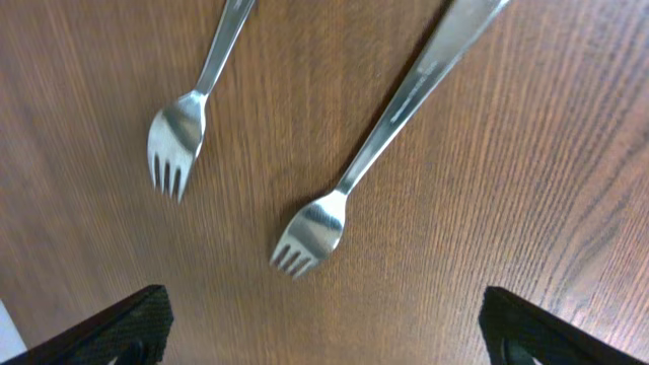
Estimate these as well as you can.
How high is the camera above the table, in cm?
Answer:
Around 15.7cm.
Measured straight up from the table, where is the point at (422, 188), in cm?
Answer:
Around 0.0cm.
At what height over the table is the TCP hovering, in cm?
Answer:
Around 8.5cm.
